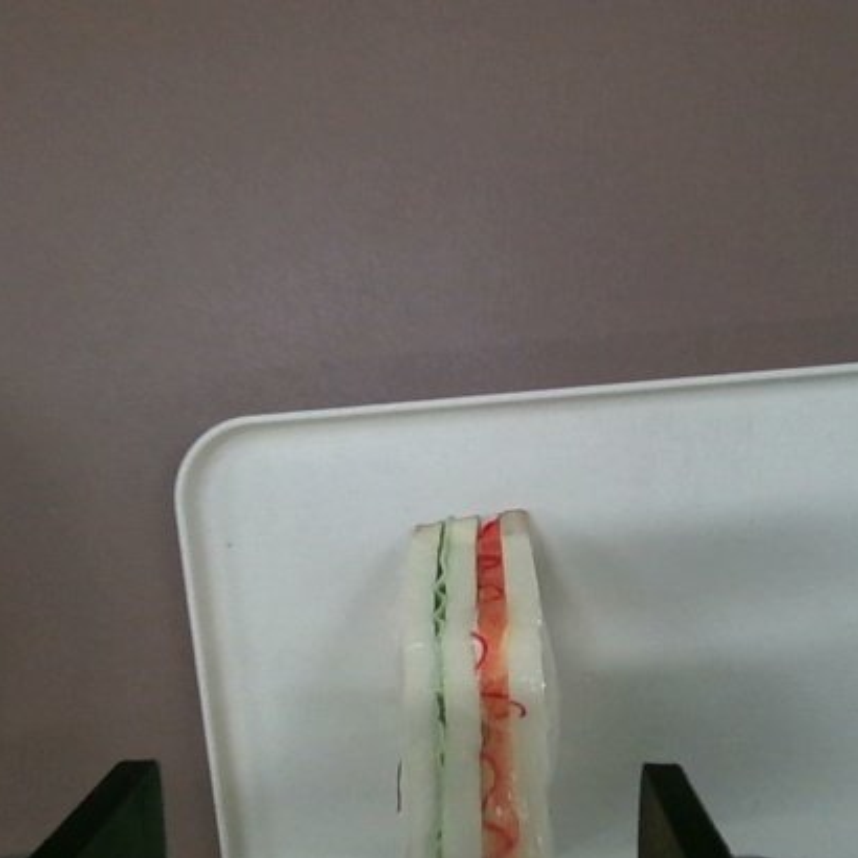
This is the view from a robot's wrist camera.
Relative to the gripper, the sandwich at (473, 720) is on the right.
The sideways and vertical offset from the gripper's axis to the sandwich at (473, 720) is 15 mm right and 32 mm down.
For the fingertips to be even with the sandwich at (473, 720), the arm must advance 97 mm.
